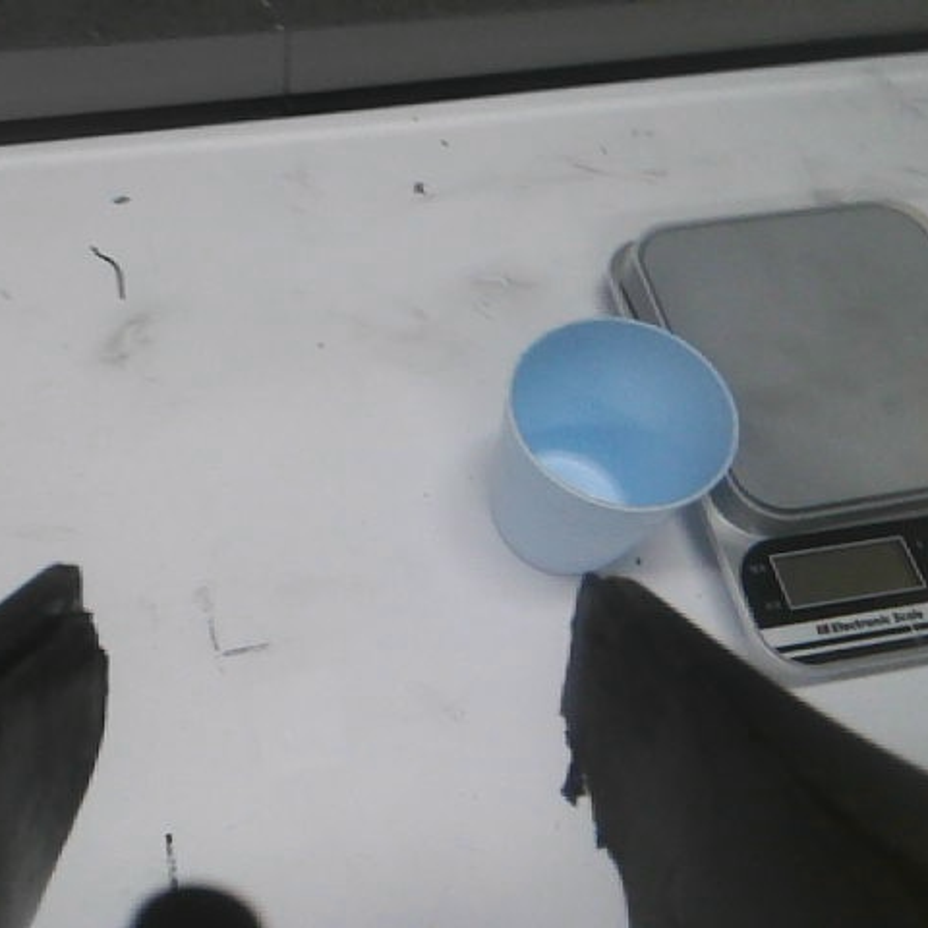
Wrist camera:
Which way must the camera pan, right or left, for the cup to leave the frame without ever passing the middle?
Left.
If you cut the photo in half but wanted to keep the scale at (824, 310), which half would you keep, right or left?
Right.
